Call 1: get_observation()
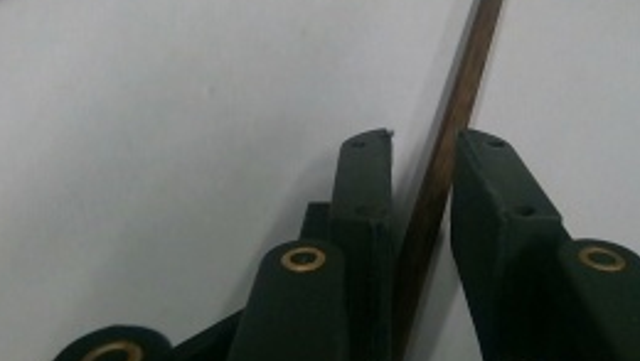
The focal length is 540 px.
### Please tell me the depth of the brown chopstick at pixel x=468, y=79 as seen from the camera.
0.13 meters

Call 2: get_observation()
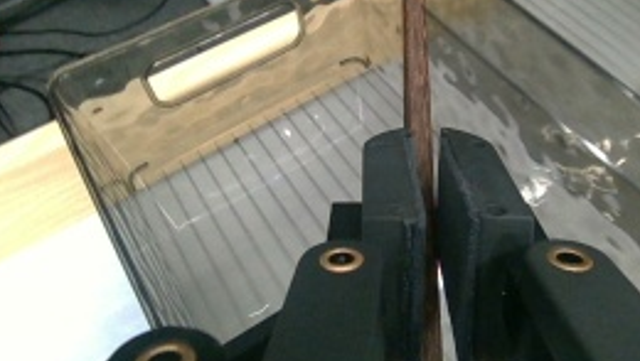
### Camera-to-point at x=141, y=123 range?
0.28 meters

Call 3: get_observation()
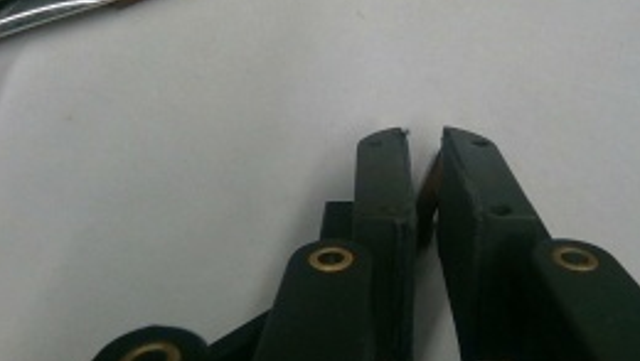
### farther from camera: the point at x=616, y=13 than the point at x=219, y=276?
yep

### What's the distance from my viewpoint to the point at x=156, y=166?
0.10 meters

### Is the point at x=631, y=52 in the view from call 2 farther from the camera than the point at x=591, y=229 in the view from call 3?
yep

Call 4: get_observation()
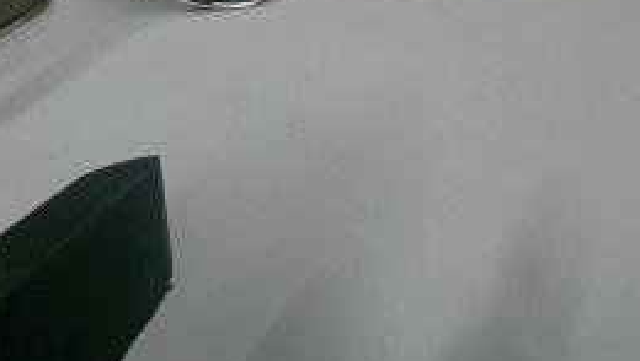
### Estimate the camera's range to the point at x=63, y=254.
0.07 meters

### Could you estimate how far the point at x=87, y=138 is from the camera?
0.16 meters

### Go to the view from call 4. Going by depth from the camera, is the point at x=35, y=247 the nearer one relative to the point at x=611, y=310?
yep

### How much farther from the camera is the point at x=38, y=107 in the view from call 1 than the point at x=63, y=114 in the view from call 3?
0.02 meters

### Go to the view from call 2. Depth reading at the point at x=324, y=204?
0.27 meters

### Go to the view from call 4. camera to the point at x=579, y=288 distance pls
0.14 meters

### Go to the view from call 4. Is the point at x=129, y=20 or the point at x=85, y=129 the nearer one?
the point at x=85, y=129

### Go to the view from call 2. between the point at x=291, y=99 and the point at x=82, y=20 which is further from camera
the point at x=82, y=20

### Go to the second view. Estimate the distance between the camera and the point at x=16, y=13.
1.50 meters

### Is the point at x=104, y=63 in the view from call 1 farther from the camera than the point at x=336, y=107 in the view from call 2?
nope

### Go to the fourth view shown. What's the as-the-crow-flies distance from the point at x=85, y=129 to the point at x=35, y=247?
0.10 meters

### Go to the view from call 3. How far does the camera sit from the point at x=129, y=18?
0.13 meters

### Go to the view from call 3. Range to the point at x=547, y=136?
0.11 meters

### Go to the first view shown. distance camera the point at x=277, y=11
0.14 meters

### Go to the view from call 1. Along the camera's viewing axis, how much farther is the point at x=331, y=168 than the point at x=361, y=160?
0.03 meters

